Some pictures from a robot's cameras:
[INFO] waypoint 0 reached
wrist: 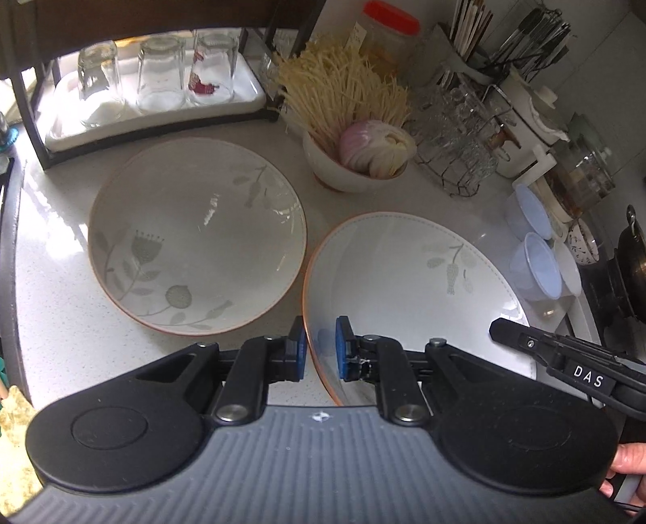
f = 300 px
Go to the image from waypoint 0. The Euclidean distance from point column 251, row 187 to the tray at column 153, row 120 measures 0.14 m.
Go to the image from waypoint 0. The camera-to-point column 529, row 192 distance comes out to 0.49 m.
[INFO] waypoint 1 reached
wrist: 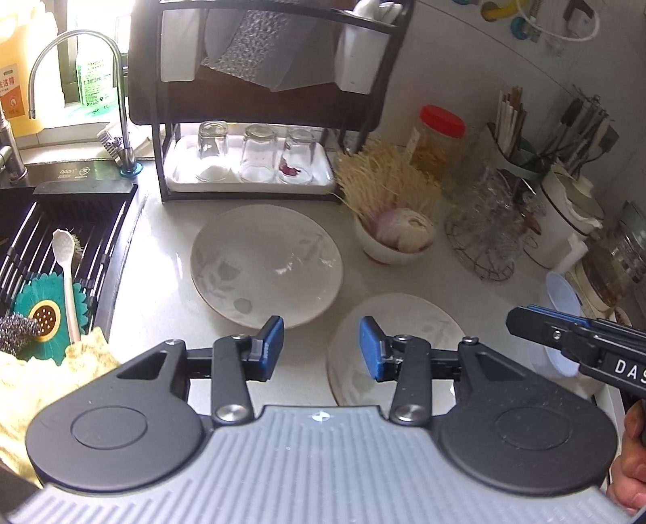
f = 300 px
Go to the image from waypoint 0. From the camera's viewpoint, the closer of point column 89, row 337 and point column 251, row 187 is point column 89, row 337.
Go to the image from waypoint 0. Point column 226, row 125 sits 0.33 m from the camera.
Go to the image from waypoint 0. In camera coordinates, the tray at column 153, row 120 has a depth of 0.27 m.
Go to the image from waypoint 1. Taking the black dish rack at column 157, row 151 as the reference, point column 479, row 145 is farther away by 0.21 m.
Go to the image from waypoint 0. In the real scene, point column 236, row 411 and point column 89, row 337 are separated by 0.21 m, point to point.
